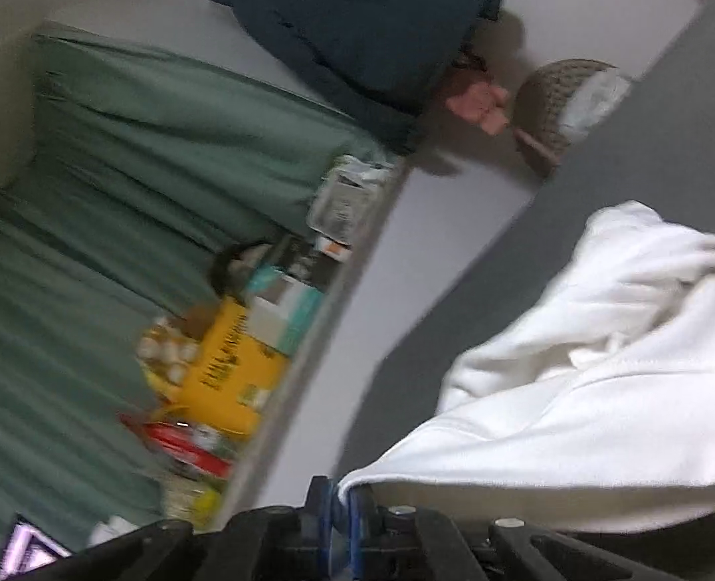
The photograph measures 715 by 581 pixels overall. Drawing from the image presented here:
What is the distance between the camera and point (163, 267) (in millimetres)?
1674

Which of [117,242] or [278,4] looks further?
[117,242]

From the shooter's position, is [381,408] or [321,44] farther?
[321,44]

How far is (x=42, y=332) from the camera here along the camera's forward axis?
53.65 inches

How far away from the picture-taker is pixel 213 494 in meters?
0.848

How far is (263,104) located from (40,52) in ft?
2.758

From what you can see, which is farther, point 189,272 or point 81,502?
point 189,272

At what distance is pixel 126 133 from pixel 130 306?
1.924ft

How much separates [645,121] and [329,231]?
3.810ft

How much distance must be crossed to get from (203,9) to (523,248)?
159.0 cm

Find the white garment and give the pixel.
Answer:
[631,389]

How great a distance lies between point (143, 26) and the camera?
4.618 feet

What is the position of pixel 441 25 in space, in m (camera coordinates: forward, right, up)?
(1.163, 0.218, 0.705)

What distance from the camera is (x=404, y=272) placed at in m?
1.178

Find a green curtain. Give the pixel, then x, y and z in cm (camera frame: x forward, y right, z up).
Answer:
(66, 242), at (155.5, -102.8, 20.9)

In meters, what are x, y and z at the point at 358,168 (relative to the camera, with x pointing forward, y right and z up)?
(1.381, 0.004, 0.347)

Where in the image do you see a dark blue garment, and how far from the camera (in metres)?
[352, 36], 1.206 metres

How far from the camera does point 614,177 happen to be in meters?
0.410

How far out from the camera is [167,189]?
1640mm

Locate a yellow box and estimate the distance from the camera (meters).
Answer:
(234, 368), 1.254 meters

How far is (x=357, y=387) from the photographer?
94.1 centimetres
